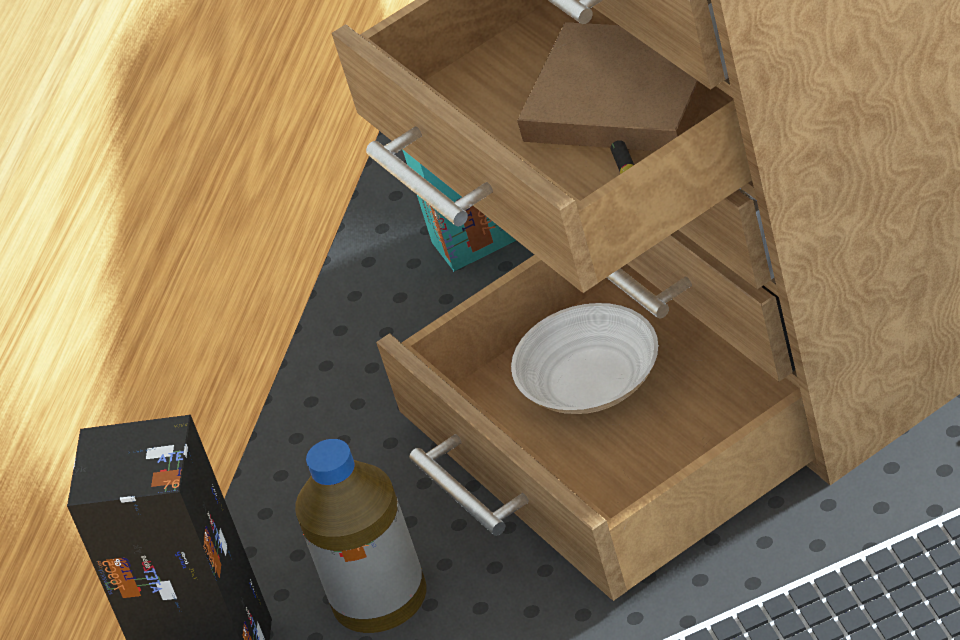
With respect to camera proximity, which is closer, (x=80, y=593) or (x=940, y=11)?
(x=940, y=11)

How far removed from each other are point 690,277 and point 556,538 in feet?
0.656

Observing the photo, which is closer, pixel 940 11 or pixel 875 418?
pixel 940 11

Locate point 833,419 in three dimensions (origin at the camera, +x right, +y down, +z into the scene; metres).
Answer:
(0.240, 0.067, 2.430)

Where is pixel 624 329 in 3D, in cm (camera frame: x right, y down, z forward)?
(10.4, 0.7, 257.7)

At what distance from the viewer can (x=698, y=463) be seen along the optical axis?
240.5 cm

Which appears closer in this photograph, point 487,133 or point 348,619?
point 487,133

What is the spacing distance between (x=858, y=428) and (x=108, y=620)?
2.421 feet

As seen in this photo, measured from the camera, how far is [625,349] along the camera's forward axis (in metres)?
2.574

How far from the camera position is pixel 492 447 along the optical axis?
245.0 centimetres

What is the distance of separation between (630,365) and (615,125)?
28.7 cm

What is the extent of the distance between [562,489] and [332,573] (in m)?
0.168

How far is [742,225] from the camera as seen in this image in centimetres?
230.6

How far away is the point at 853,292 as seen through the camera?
2377 mm

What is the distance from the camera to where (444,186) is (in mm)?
2653

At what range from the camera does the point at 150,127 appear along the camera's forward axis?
2.943 meters

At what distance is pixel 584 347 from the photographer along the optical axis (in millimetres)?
2587
